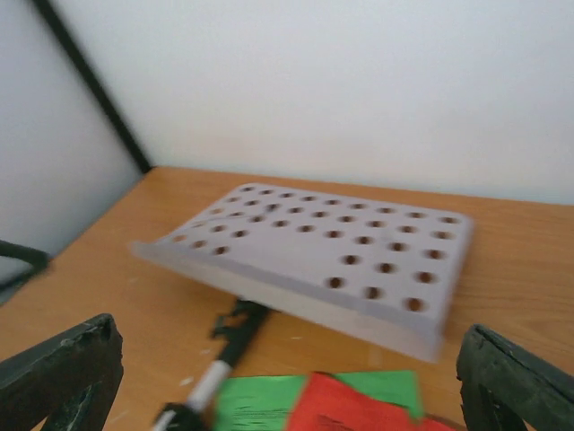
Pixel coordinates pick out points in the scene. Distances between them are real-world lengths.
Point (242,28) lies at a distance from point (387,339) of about 44.8cm.
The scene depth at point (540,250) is 41.3cm.
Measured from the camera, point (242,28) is 49.9cm away.
